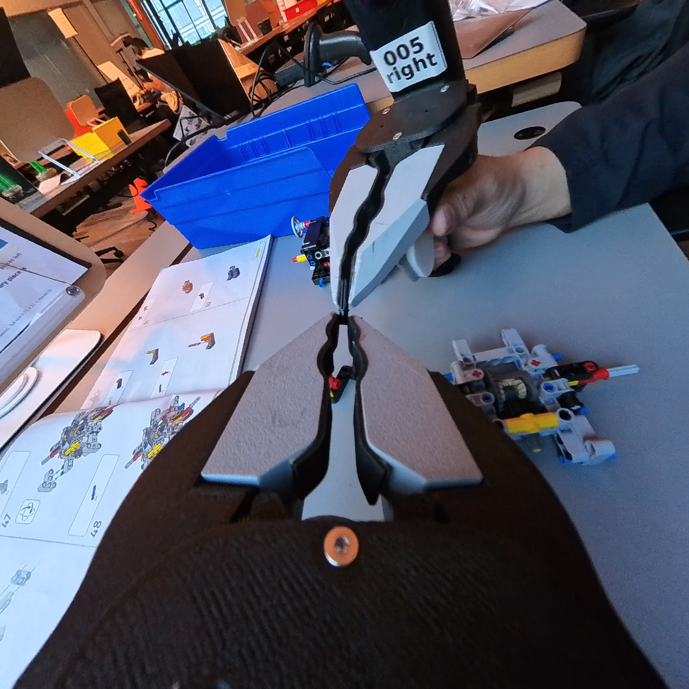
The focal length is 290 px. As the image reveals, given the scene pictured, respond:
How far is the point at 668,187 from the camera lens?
228 millimetres

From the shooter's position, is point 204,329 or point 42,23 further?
point 42,23

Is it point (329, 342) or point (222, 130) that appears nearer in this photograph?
point (329, 342)

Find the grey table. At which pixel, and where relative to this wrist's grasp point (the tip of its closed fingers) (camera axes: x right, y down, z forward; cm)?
(560, 298), offset (16.1, -1.9, 6.3)

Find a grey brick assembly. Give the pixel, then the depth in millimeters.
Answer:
(528, 394), 166 millimeters

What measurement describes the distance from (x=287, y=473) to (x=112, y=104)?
486.3 centimetres

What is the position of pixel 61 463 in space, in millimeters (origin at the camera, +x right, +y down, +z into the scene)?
(-235, 99, 240)

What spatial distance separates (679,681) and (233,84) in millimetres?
1078

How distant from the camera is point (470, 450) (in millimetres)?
70

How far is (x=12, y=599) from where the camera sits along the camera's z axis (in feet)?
0.643

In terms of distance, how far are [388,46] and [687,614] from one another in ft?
1.004

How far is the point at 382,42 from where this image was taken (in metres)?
0.168

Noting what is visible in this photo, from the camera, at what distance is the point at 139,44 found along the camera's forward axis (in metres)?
4.028

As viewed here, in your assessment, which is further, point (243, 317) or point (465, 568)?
point (243, 317)

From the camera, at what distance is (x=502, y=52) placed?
39.1cm

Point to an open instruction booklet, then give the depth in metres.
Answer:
[178, 336], 0.334 metres

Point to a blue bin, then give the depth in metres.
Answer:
[260,178], 0.344 metres

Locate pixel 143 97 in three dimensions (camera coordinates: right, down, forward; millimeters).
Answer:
(-2847, -3502, 4092)

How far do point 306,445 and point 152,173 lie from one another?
2304 mm

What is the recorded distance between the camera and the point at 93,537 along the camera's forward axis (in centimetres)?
20.4

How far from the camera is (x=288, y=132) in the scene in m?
0.479
